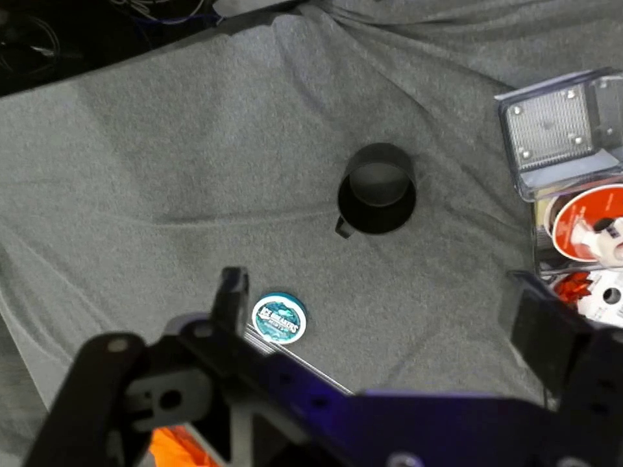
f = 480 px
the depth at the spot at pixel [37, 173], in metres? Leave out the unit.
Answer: 0.679
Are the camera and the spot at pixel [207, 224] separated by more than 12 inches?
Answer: yep
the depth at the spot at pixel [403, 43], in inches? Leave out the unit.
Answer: 20.7
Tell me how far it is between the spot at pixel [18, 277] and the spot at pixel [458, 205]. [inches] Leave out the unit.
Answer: 27.1
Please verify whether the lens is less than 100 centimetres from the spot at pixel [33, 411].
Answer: nope
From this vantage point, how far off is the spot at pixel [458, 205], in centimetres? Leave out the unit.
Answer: 58.4
